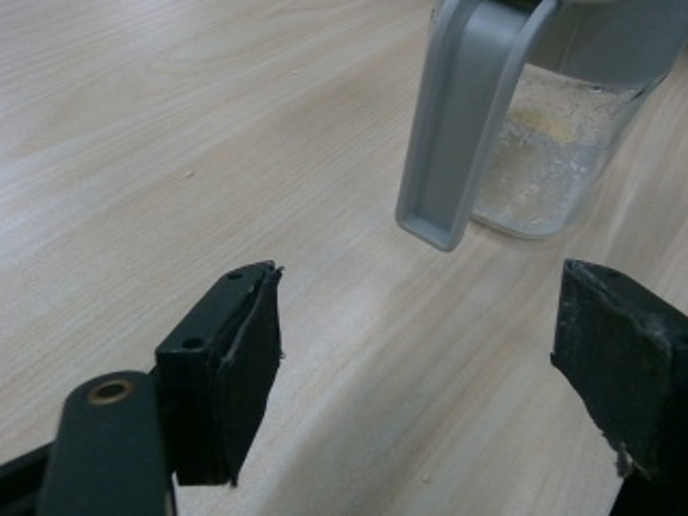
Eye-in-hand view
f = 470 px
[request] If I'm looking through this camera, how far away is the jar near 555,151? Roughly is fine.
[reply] ~6 inches
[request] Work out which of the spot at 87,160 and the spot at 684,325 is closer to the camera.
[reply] the spot at 684,325
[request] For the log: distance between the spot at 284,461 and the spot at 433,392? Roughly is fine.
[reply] ~2 inches
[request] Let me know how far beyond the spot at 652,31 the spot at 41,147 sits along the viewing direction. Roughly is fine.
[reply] ~4 inches
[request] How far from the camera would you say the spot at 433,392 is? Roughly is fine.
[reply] ~5 inches
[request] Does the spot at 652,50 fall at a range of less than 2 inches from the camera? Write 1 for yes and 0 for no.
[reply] 0
